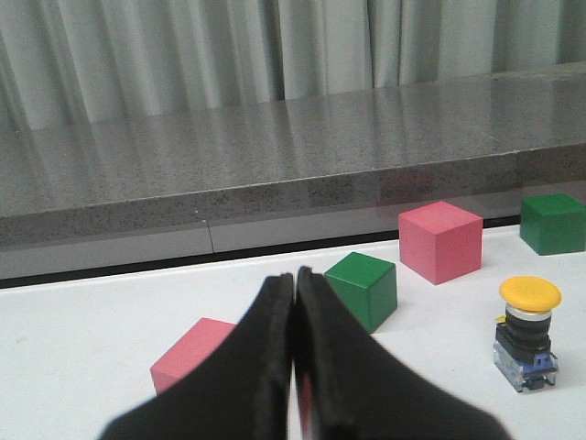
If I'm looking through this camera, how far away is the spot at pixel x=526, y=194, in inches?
21.5 in or so.
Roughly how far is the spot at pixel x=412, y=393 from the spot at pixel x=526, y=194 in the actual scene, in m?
Roughly 0.551 m.
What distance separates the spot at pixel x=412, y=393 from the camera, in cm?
Close to 6.5 cm.
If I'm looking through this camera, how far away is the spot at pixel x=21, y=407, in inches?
Around 14.8 in.
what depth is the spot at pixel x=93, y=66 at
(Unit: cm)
112.3 cm from the camera.
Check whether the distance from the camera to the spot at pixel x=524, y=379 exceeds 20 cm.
yes
